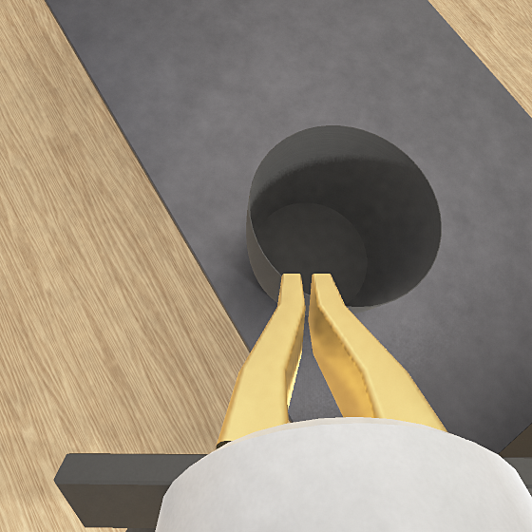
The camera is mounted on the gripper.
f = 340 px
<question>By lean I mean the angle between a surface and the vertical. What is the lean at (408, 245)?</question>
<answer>about 3 degrees</answer>
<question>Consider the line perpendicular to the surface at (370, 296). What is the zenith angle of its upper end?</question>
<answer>about 82 degrees</answer>
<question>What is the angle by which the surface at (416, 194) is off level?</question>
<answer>about 89 degrees</answer>
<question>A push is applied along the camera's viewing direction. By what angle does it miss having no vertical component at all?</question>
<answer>about 72 degrees</answer>
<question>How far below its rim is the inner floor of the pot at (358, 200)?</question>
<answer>about 16 cm</answer>
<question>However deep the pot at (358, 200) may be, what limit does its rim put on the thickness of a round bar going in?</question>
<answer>about 22 cm</answer>
